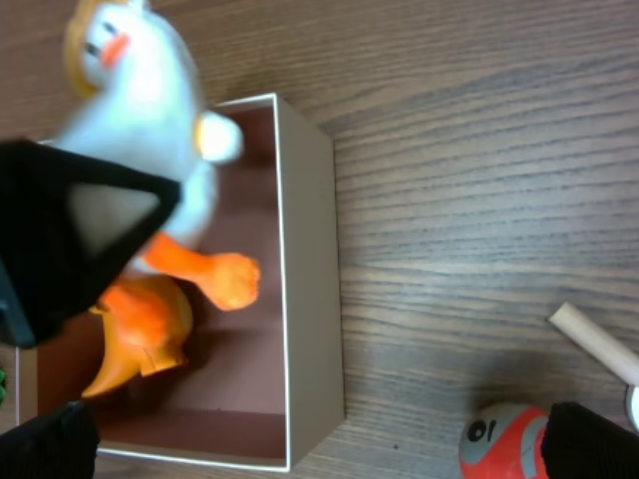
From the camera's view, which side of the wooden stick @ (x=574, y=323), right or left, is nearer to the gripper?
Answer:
left
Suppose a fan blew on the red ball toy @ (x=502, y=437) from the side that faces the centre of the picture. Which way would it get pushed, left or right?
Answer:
right
